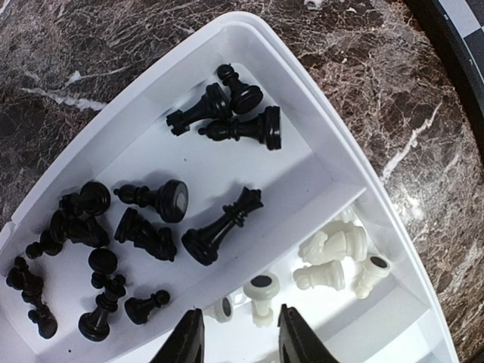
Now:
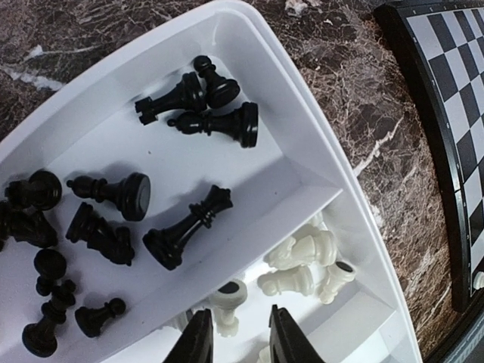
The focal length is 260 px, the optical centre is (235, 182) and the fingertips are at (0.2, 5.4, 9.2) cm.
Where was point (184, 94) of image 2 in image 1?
[208, 105]
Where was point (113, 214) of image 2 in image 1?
[156, 216]
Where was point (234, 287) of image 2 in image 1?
[267, 281]
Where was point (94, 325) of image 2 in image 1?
[141, 314]
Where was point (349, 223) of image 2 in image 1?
[381, 219]
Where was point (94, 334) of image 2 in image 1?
[141, 322]
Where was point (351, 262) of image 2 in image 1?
[387, 257]
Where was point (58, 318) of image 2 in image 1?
[110, 307]
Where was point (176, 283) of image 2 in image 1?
[214, 277]
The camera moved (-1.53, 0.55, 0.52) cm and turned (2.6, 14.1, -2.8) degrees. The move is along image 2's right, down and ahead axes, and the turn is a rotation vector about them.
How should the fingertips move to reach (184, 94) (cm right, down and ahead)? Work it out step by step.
In image 1: (208, 105)
Lens distortion: small
Corrected for the turn = (208, 105) rotated by (-2.6, -14.1, 2.8) degrees = (145, 111)
Disparity in x = 145 - 184 = -39 px
Pixels from centre = 145 - 235 = -90 px
Depth = (focal length * move right - pixels from centre * move ahead) / disparity = (260 * (-1.53) - (-90) * 0.52) / (-39) = (-397.8 - (-46.8)) / (-39) = -351 / (-39) = 9.0 cm
Right of the camera ≈ -1.8 cm
Down from the camera ≈ -3.2 cm
From the fingertips = (right, down, depth) - fingertips = (-1.8, -3.2, 9.0) - (0.2, 5.4, 9.2) = (-2.0, -8.6, -0.2) cm
Between the fingers? no
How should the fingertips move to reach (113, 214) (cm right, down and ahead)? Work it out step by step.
In image 1: (156, 216)
Lens distortion: too large to triangulate
Depth by eye ≈ 10.2 cm
Right of the camera ≈ -5.2 cm
Down from the camera ≈ 1.4 cm
From the fingertips = (right, down, depth) - fingertips = (-5.2, 1.4, 10.2) - (0.2, 5.4, 9.2) = (-5.4, -4.0, 1.0) cm
Between the fingers? no
